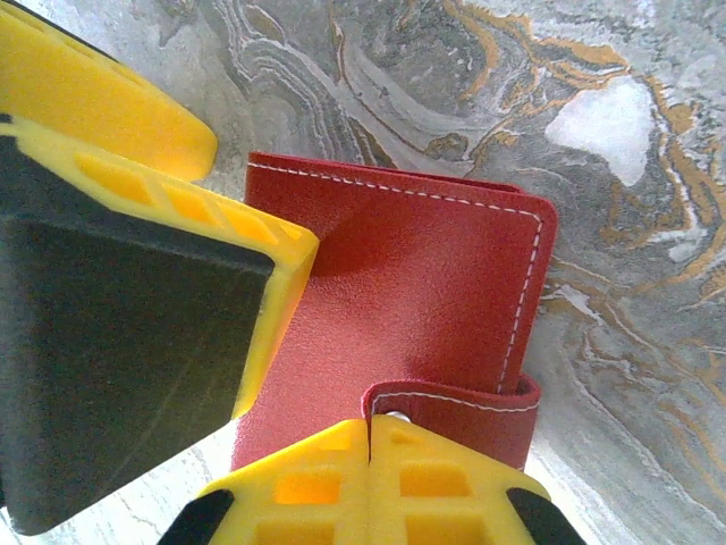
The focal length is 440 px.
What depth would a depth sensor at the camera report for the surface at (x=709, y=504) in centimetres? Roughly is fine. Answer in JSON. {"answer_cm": 9}
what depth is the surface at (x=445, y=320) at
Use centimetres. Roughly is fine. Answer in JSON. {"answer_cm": 10}
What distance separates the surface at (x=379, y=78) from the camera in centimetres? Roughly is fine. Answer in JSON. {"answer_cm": 11}
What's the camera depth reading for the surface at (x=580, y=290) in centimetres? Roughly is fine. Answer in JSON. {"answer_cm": 10}
